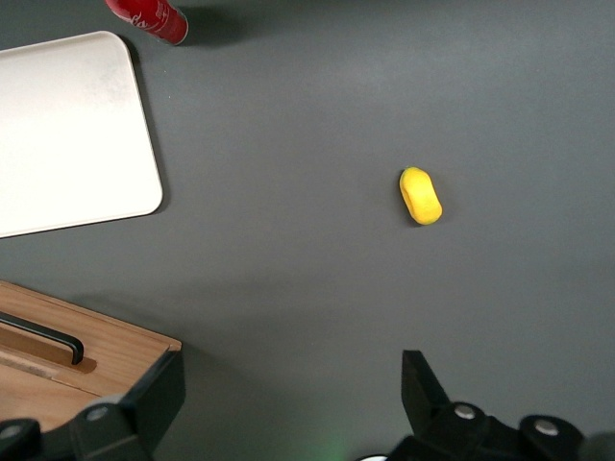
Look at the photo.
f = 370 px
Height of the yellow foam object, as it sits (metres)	0.05
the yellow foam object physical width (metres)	0.04
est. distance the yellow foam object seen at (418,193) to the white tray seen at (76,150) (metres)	0.51
